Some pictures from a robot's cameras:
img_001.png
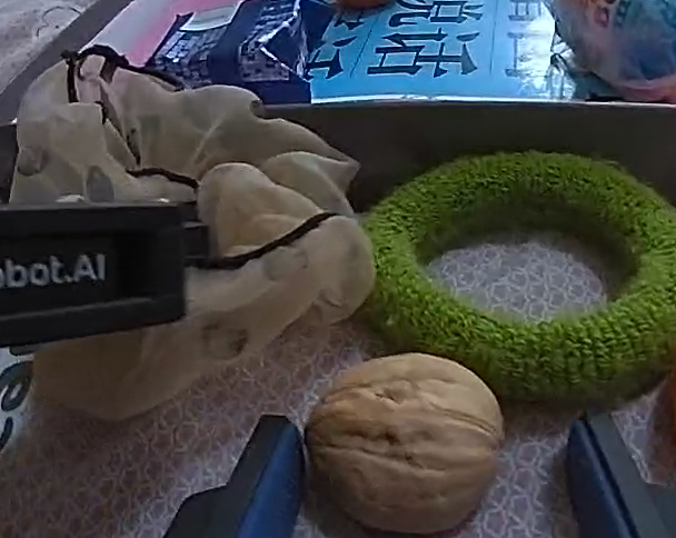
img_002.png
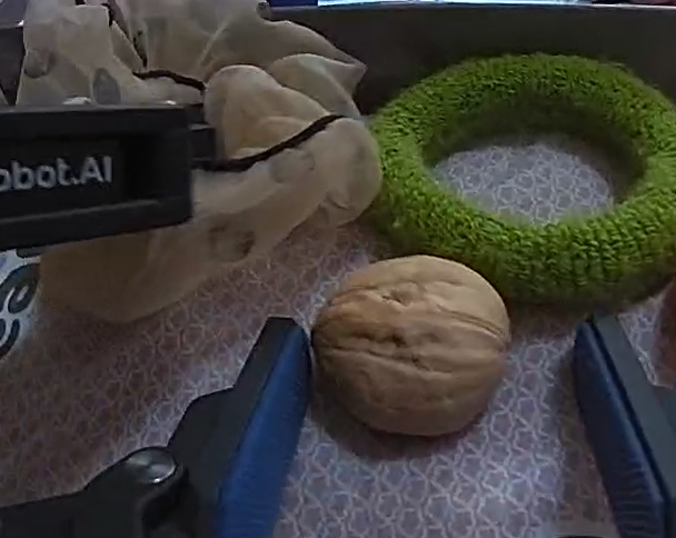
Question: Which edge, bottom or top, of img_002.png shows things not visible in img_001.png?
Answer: bottom

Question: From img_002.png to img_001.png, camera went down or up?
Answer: up

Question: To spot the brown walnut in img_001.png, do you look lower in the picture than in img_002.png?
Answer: yes

